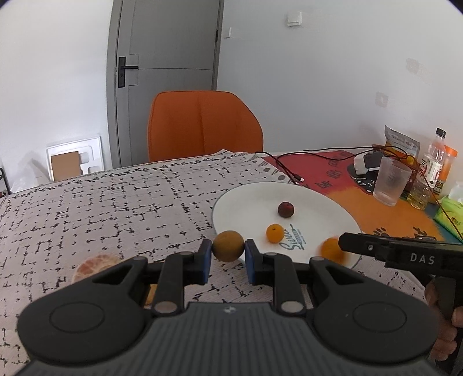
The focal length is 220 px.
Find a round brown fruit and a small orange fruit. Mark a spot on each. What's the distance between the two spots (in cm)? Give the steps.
Round brown fruit: at (227, 246), depth ≈ 14.3 cm
Small orange fruit: at (275, 233), depth ≈ 27.2 cm
Gap across the image ≈ 6.2 cm
Depth gap = 27.2 - 14.3 = 12.9 cm
Total distance = sqrt(gap across the image^2 + depth gap^2) = sqrt(6.2^2 + 12.9^2) = 14.3 cm
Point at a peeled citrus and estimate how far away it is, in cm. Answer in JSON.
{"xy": [96, 261], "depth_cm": 20.2}
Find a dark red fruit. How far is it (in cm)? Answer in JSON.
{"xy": [286, 208], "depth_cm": 32.5}
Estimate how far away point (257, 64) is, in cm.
118.1
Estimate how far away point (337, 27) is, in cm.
65.3
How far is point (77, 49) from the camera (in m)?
0.971
